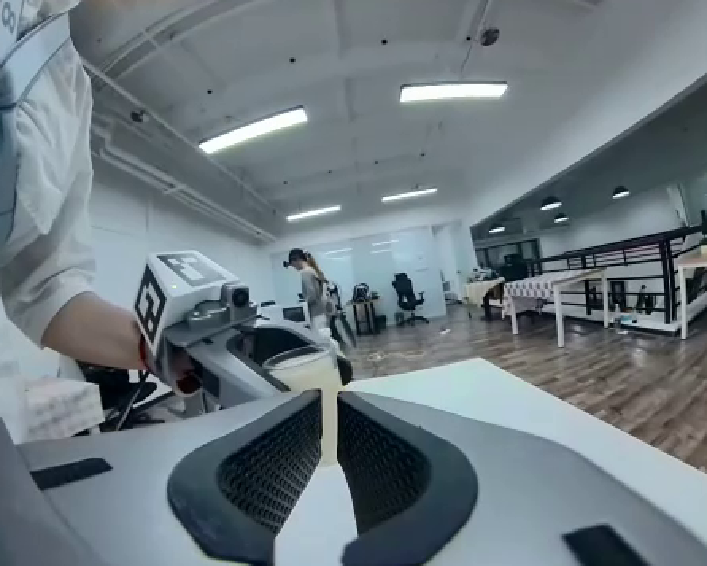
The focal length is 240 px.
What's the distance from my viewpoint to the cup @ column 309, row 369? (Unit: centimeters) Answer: Depth: 15.0 cm.
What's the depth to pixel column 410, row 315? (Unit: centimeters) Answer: 528.1 cm or so.
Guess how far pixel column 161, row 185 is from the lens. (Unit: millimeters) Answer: Around 2280 mm.
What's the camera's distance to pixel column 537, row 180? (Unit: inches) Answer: Approximately 123.7 in.
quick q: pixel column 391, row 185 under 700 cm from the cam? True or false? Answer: True.
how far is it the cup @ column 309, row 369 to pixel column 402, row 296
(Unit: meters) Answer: approx 5.131 m
